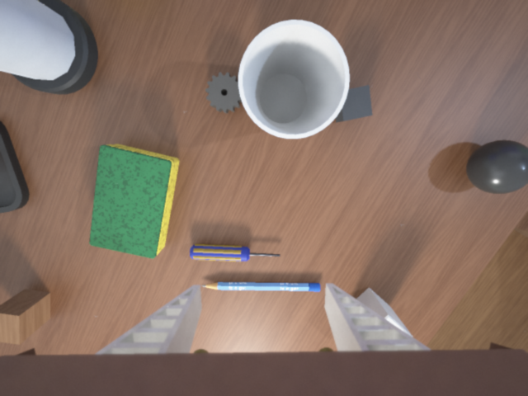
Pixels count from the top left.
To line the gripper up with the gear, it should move 41 mm to the left and 122 mm up.
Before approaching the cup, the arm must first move 34 mm to the right and 134 mm up.
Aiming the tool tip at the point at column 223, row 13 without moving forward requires 40 mm to the left and 198 mm up.
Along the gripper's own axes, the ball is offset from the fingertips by 232 mm to the right, 46 mm up and 145 mm forward.
